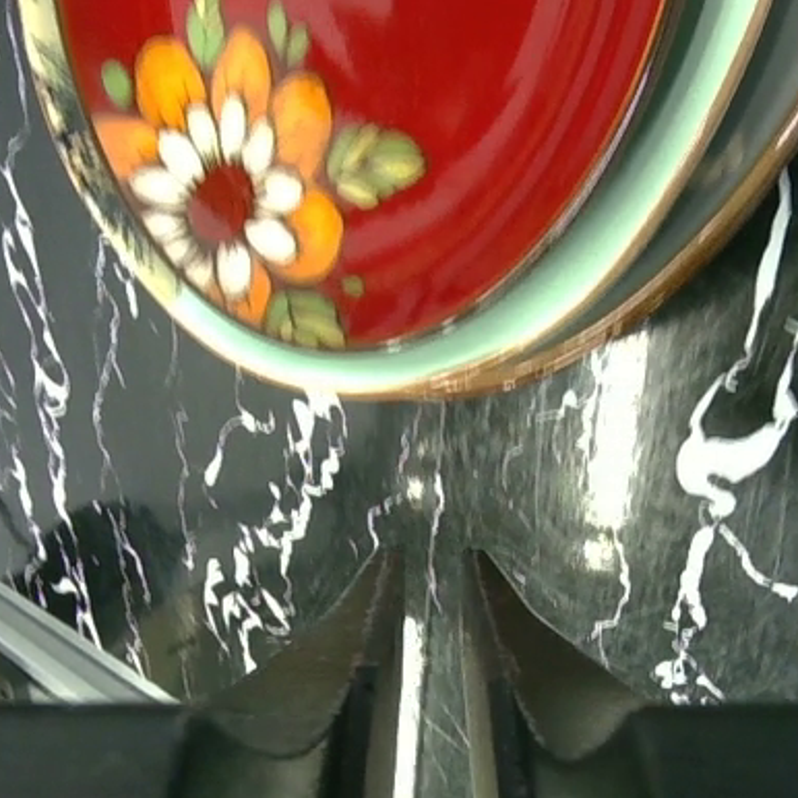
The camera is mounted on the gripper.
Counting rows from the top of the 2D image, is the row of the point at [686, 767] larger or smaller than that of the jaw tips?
larger
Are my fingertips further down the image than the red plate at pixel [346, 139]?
yes
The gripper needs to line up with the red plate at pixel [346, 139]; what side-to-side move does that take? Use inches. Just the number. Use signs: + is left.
+0.7
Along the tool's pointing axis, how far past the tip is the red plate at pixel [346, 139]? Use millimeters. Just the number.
80
